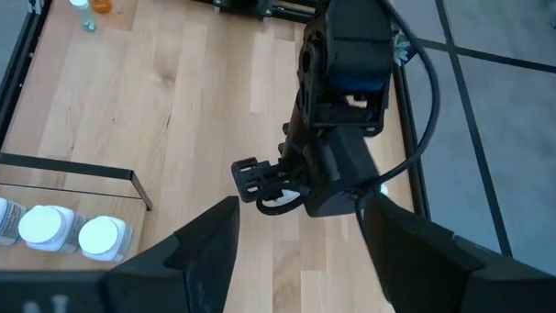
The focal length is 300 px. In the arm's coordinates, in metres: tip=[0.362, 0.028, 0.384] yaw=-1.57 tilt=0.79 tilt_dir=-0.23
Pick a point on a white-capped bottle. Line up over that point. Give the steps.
White-capped bottle: at (0, 212)
Going straight down, the gripper lands at: (216, 273)
Gap right in the picture ≈ -0.251 m
Gap up in the picture ≈ 0.052 m
Picture right, in the arm's axes = (cos(yaw), sin(yaw)) = (cos(-1.57), sin(-1.57)) = (0.001, -1.000)
Picture up, in the arm's axes = (-sin(yaw), cos(yaw)) = (1.000, 0.001)
Move = gap right · picture right + gap up · picture up = -0.251 · (0.001, -1.000) + 0.052 · (1.000, 0.001) = (0.052, 0.251) m
Goal = tip + move = (0.362, 0.028) + (0.052, 0.251) = (0.414, 0.279) m
Length of the move = √(0.052² + 0.251²) = 0.256 m
Lined up before moving (within 0.02 m)? 0.256 ≥ 0.02, so no
